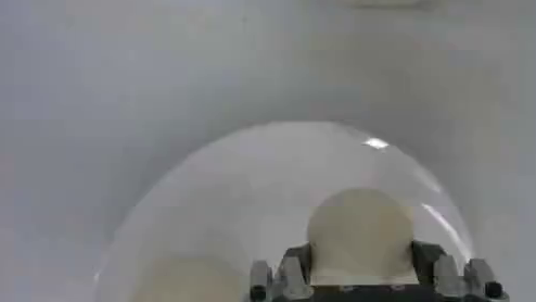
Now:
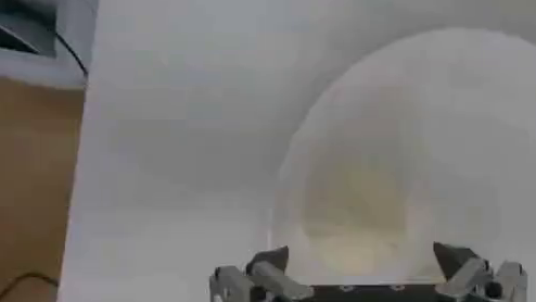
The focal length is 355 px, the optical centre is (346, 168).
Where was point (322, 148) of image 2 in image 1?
[150, 249]
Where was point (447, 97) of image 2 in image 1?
[284, 185]
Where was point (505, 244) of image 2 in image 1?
out of view
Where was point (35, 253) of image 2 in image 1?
out of view
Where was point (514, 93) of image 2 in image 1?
[354, 176]
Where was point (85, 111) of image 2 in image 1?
out of view
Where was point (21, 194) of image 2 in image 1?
out of view
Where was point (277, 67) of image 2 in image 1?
[102, 169]
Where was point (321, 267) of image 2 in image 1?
out of view
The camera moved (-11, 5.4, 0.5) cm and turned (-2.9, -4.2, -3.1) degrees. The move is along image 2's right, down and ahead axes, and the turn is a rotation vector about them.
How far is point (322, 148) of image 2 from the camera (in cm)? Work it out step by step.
Match in image 1: (150, 249)
Lens distortion: small
With the camera's turn undone = (150, 249) rotated by (2.9, 4.2, 3.1) degrees = (181, 218)
Parallax in x = 181 - 322 = -141 px
Pixels from centre = 181 - 346 = -165 px
Depth = (focal length * move right - pixels from centre * move ahead) / parallax = (355 * (-11) - (-165) * 0.5) / (-141) = (-3905 - (-82.5)) / (-141) = -3822.5 / (-141) = 27.1 cm
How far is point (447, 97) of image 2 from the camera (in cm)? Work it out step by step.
Match in image 1: (284, 185)
Lens distortion: small
With the camera's turn undone = (284, 185) rotated by (2.9, 4.2, 3.1) degrees = (310, 164)
Parallax in x = 310 - 447 = -137 px
Pixels from centre = 310 - 346 = -36 px
Depth = (focal length * move right - pixels from centre * move ahead) / parallax = (355 * (-11) - (-36) * 0.5) / (-137) = (-3905 - (-18)) / (-137) = -3887 / (-137) = 28.4 cm
